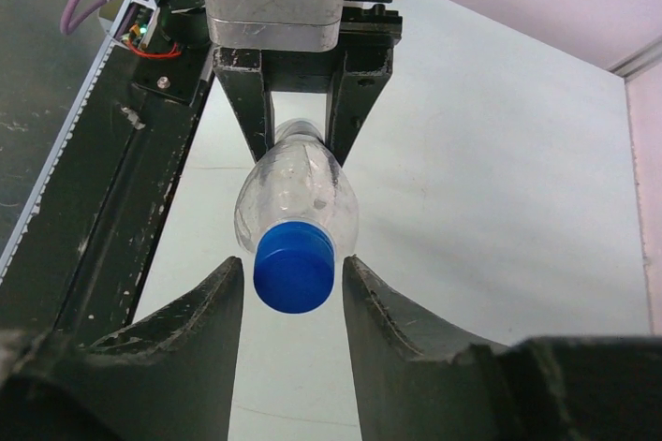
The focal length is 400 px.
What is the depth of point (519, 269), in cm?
55.6
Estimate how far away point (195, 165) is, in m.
0.467
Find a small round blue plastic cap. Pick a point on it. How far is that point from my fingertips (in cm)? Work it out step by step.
Where the fingertips would meet: at (291, 265), depth ≈ 14.9 cm
Small round blue plastic cap: at (294, 262), depth ≈ 14.0 cm
Forward = object depth - fingertip depth = 14.0 - 14.9 = -0.9 cm
Right of the fingertips ≈ 0.1 cm
Down from the fingertips ≈ -0.2 cm
Distance = √(forward² + right² + down²) = √((-0.9)² + 0.1² + (-0.2)²) = 0.9 cm
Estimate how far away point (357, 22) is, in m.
0.170
